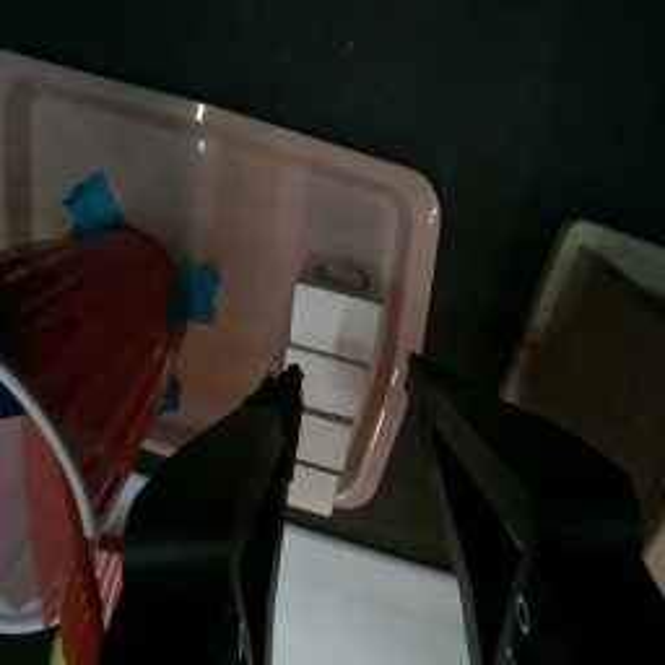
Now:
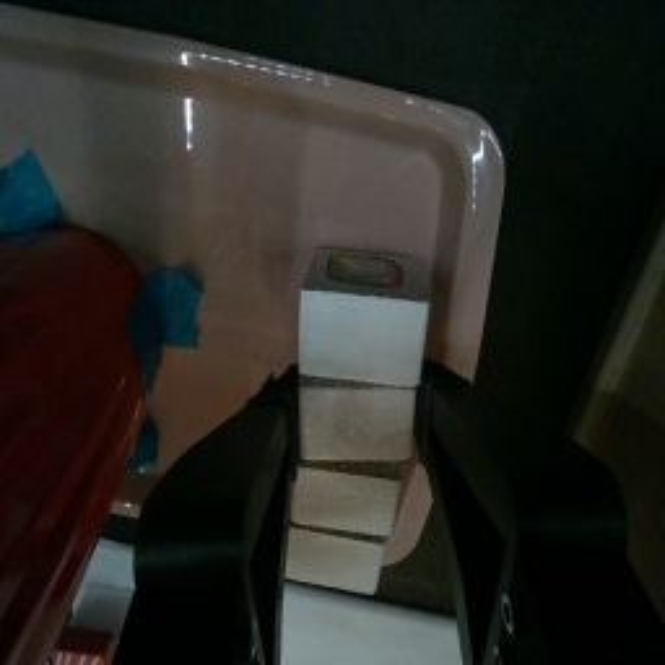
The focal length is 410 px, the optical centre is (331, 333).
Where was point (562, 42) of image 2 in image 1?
[483, 127]
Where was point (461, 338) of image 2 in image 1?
[410, 333]
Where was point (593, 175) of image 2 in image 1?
[507, 221]
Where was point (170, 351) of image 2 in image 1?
[193, 326]
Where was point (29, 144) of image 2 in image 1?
[100, 166]
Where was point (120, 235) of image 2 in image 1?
[161, 236]
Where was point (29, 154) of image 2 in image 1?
[99, 173]
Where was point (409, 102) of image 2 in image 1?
[372, 161]
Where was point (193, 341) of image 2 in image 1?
[211, 320]
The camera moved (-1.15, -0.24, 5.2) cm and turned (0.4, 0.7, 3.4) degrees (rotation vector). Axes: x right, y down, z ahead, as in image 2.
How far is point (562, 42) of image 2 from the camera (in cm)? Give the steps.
In image 1: (483, 127)
Lens distortion: small, but non-square pixels can throw off triangulation
Estimated depth ≈ 12.4 cm
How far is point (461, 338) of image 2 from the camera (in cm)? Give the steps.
In image 1: (410, 333)
Lens distortion: small
With the camera's turn undone = (410, 333) rotated by (-0.4, -0.7, -3.4) degrees = (405, 331)
Parallax in x = 405 − 461 = -56 px
Pixels from centre = 405 − 331 = 74 px
Depth = (focal length × move right − pixels from centre × move ahead) ÷ parallax = (410 × (-1.15) − 74 × 5.2) ÷ (-56) = (-471.5 − 384.8) ÷ (-56) = -856.3 ÷ (-56) = 15.3 cm
